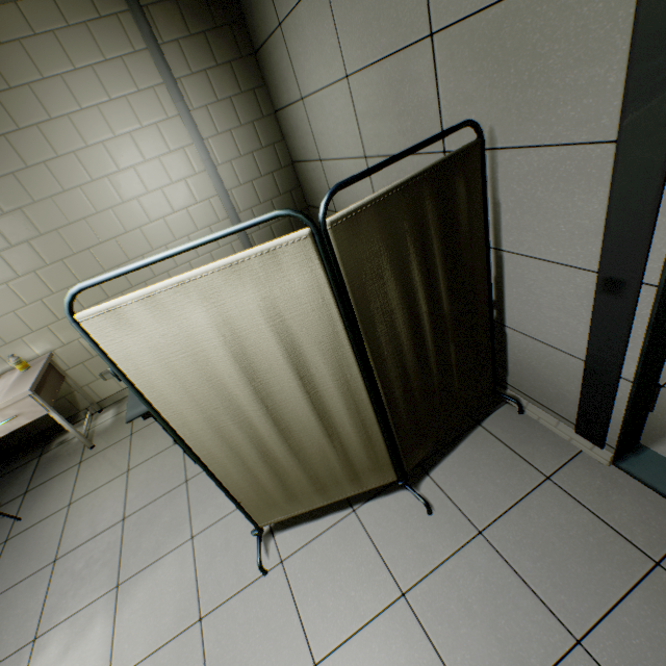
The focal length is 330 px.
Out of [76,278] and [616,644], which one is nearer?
[616,644]

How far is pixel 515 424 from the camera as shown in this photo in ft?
7.12

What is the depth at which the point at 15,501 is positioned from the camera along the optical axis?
3061mm

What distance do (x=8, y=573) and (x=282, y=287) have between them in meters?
3.17

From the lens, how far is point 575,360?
5.49 feet

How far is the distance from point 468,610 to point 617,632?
55 centimetres

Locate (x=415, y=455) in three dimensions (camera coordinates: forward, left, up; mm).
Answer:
(1955, -486, -718)

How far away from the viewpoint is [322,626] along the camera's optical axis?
64.2 inches

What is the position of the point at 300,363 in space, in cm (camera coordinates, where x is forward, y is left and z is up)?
(140, 14, -13)

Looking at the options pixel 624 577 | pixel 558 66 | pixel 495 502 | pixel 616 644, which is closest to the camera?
pixel 558 66

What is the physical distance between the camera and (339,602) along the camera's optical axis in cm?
169

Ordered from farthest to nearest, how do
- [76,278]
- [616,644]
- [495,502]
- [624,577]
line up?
1. [76,278]
2. [495,502]
3. [624,577]
4. [616,644]

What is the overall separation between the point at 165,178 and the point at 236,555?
10.9 ft

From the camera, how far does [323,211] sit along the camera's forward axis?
1107 mm

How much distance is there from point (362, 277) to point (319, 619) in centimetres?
169

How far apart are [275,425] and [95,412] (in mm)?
3437

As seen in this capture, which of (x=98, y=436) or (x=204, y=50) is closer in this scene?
(x=204, y=50)

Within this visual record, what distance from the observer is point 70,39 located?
265 centimetres

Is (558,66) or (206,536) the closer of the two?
(558,66)

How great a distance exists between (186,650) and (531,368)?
2422mm

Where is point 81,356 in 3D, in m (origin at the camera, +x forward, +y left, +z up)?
(3.58, 2.70, -0.25)

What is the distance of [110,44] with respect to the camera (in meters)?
2.76

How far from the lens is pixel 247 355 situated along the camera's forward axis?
4.38 ft
